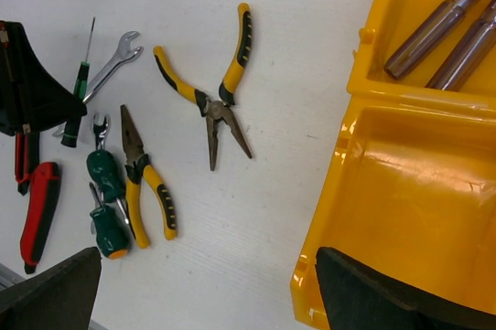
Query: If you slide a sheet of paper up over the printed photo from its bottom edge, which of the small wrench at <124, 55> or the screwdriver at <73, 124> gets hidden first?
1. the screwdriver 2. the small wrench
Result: 1
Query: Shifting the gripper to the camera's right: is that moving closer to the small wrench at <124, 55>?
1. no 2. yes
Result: 1
